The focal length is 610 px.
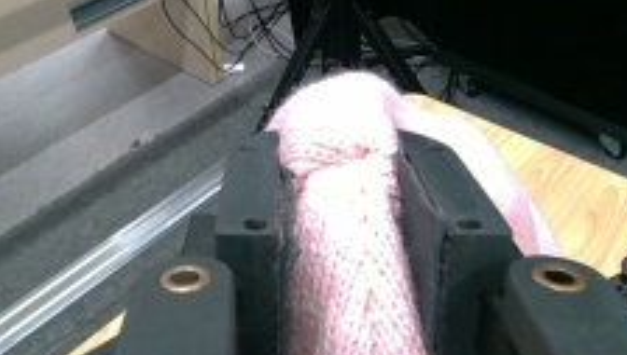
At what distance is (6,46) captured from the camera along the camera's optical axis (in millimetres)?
1269

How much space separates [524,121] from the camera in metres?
1.63

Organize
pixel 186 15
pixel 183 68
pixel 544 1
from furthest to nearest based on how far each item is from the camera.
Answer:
pixel 183 68
pixel 186 15
pixel 544 1

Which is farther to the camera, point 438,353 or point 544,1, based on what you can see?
point 544,1

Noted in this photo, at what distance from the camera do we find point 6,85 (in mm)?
1811

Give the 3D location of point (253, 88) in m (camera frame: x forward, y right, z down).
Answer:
(1.763, -0.178, -0.264)

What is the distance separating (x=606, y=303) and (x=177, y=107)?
1.70 meters

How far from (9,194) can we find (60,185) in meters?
0.12

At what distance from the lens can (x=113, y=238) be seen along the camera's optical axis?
4.407ft

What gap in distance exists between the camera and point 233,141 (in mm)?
1592

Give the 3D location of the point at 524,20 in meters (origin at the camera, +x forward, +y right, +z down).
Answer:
(1.458, 0.500, -0.375)

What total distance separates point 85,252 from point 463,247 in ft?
4.45

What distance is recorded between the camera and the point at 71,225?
1377 mm

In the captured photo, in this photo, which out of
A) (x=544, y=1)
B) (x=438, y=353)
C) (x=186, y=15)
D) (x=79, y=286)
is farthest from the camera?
(x=186, y=15)

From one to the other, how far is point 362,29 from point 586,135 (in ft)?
2.04

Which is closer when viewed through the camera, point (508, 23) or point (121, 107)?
point (508, 23)

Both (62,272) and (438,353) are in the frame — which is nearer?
(438,353)

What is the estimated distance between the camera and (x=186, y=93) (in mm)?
1751

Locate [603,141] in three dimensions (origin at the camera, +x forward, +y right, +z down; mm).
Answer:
(1515, 701, -91)

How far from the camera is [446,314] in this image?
0.263ft

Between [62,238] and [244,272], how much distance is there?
1391 mm

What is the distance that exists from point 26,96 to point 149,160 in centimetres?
54.1

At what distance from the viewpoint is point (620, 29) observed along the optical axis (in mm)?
1309
